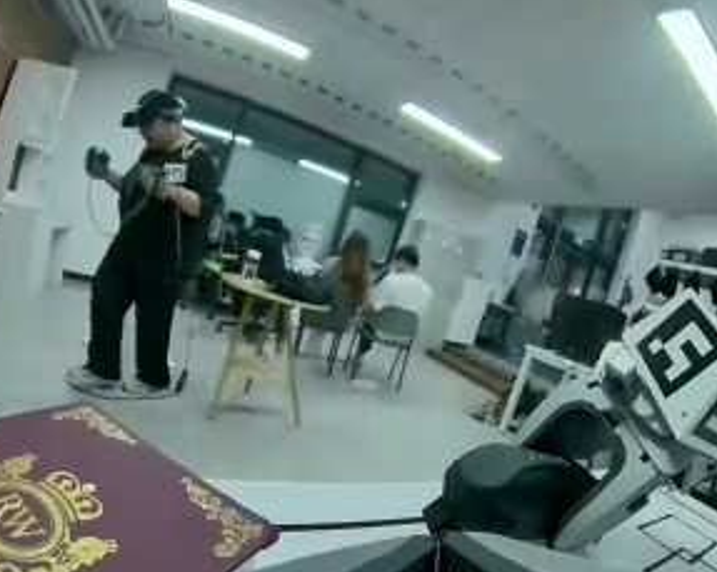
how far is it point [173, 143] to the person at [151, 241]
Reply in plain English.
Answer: About 0.47 m apart.
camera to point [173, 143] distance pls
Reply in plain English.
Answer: Roughly 1.78 m from the viewpoint.
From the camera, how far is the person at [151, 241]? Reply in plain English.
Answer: About 1.81 m.
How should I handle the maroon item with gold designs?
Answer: Hold it by the edges, avoiding the gold print.
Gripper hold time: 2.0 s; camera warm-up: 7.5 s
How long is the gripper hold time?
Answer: 2.0 s
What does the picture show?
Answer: A tilted view of a bright indoor workspace where a person in black stands wearing a headset while others sit near a small round table.
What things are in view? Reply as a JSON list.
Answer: ["person wearing a headset", "seated people", "round wooden table", "chairs", "ceiling lights", "windows", "maroon item with gold designs", "black and white square marker", "white desk", "monitor"]
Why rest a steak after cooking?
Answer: Resting helps the meat keep more of its juices when it is cut.
